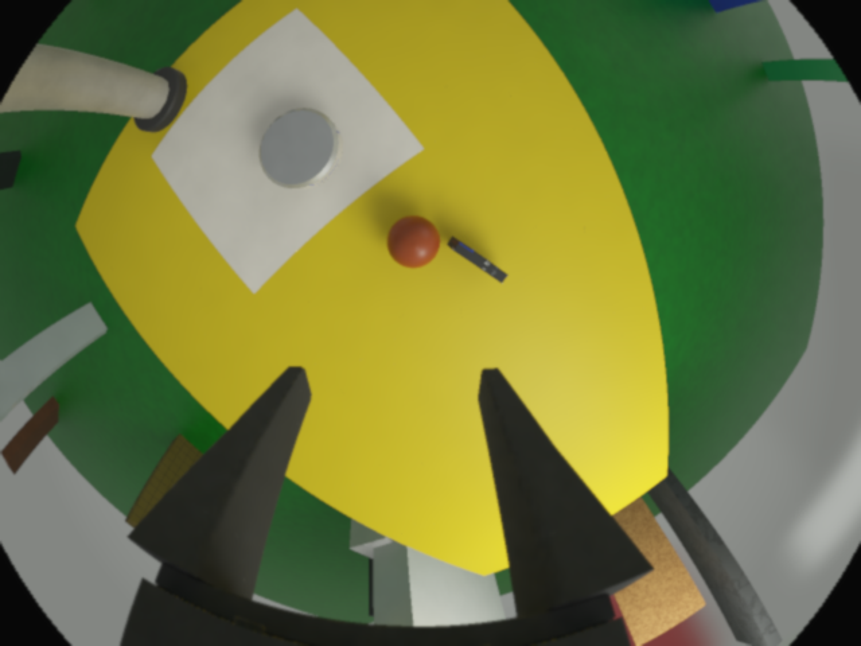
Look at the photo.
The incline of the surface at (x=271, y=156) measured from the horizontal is 0°.
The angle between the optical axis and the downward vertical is 24°.
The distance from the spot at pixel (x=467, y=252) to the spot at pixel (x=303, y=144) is 19.7 centimeters.
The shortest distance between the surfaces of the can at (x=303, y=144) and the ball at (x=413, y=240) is 8.6 centimeters.
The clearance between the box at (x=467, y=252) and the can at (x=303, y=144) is 14.6 centimeters.
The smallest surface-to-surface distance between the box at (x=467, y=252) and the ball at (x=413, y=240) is 1.2 centimeters.
